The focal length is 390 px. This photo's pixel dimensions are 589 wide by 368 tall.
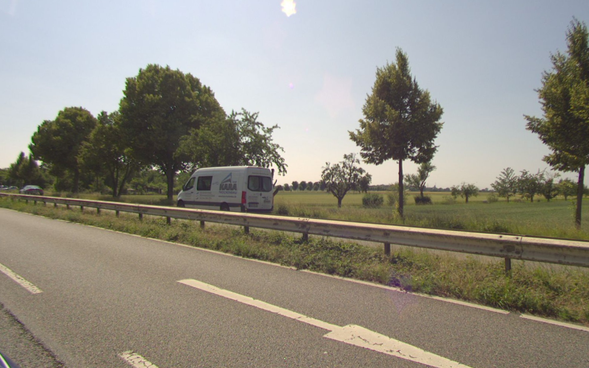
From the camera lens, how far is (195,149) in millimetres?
32808

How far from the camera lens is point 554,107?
17.0m

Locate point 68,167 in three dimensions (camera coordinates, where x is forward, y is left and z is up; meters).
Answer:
(70.31, 38.65, 2.81)

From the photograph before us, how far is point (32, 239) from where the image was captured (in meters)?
11.1

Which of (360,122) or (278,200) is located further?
(360,122)

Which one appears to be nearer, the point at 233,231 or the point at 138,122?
the point at 233,231

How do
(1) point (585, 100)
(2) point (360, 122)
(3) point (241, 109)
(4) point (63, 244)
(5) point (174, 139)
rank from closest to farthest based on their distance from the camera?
(4) point (63, 244) → (1) point (585, 100) → (2) point (360, 122) → (3) point (241, 109) → (5) point (174, 139)

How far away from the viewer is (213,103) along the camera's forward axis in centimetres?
4189

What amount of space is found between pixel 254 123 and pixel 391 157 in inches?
529

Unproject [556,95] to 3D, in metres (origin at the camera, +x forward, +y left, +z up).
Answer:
(16.77, -11.73, 3.82)

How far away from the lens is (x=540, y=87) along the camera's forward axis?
17.2 meters

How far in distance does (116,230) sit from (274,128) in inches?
908

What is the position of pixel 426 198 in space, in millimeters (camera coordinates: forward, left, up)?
(56329, -19275, -2136)

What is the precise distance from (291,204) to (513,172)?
68.1m

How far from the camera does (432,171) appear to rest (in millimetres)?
59103

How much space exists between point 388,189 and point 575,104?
3719 centimetres

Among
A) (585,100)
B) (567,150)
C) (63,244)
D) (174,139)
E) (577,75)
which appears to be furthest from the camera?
(174,139)

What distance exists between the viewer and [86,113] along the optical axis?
7274 centimetres

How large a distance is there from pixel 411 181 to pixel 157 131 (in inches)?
1455

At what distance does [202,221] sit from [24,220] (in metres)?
11.2

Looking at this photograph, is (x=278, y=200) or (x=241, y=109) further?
(x=241, y=109)

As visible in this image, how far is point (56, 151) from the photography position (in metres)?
66.7

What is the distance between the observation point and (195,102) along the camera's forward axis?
39.6m
